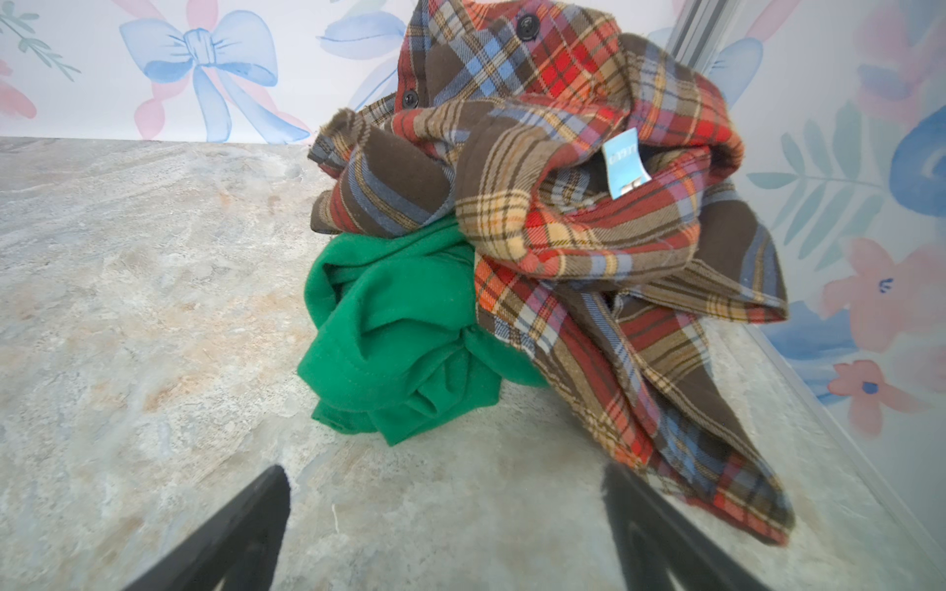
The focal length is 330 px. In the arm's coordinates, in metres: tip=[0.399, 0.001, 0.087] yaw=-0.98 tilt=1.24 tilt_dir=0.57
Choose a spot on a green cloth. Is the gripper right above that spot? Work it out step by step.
Green cloth: pixel (402, 364)
Where the gripper would land: (438, 541)
Error right in the picture ≈ -0.018 m
Error up in the picture ≈ 0.048 m
Picture right, in the arm's axes = (cos(yaw), sin(yaw)) = (cos(-0.98), sin(-0.98)) = (0.557, -0.830)
Picture up, in the arm's axes = (-sin(yaw), cos(yaw)) = (0.830, 0.557)
Move = error right × picture right + error up × picture up = -0.018 × (0.557, -0.830) + 0.048 × (0.830, 0.557) = (0.030, 0.042) m
New position = tip + move = (0.399, 0.001) + (0.030, 0.042) = (0.429, 0.043) m
Length of the move = √(0.030² + 0.042²) = 0.052 m
Lined up (within 0.02 m)? 0.052 ≥ 0.02, so no
